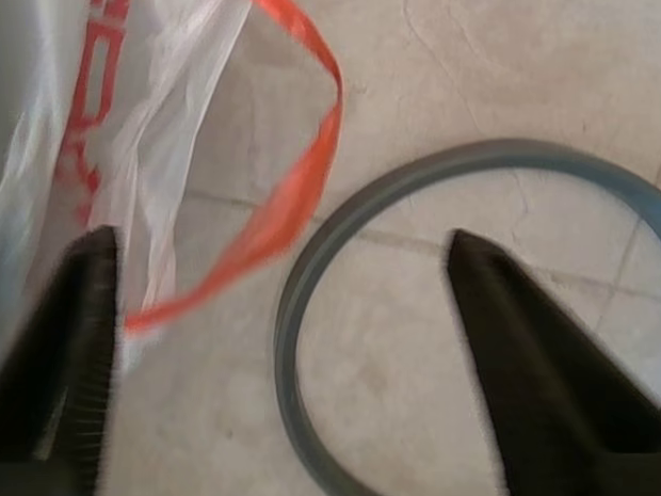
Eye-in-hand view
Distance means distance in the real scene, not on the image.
**Question:** Next, the distance between the spot at pixel (388, 223) and the spot at pixel (561, 111).
**Answer:** 4.1 inches

**Question:** I'd like the distance from the camera to the spot at pixel (496, 170).
**Answer:** 15.1 inches

**Question:** How far away from the viewer does the spot at pixel (561, 111) sit?
**Answer:** 14.9 inches

**Question:** How far is the spot at pixel (269, 430) from where the picture was taken?
**Answer:** 16.1 inches

**Question:** Report the depth value at the spot at pixel (359, 281).
**Answer:** 15.4 inches

**Question:** I want to know how far the spot at pixel (388, 223) is from the camera.
**Answer:** 15.2 inches

**Question:** Estimate depth: the spot at pixel (466, 73).
**Answer:** 14.5 inches

